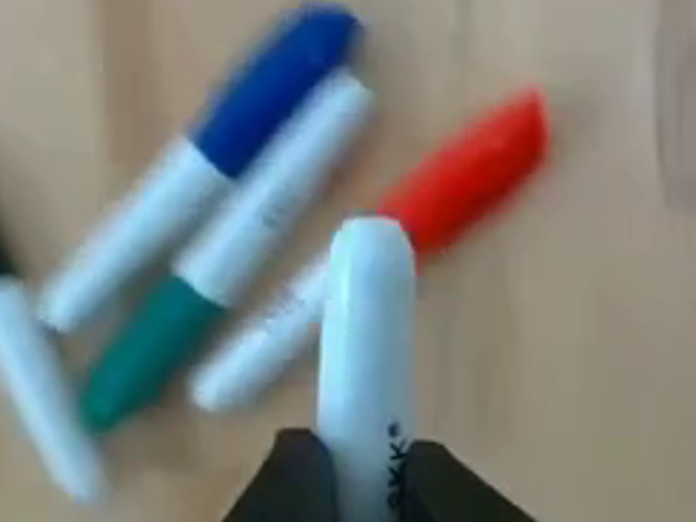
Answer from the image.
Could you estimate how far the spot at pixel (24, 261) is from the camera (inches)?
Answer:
Around 7.4 in.
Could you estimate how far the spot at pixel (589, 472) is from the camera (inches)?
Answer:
Around 6.6 in.
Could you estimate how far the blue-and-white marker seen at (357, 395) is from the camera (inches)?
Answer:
Around 4.1 in.
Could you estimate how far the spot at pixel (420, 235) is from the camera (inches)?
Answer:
Around 6.5 in.
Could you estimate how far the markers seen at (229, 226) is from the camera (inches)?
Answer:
Around 6.8 in.
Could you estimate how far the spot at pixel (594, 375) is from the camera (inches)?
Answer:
Around 6.6 in.
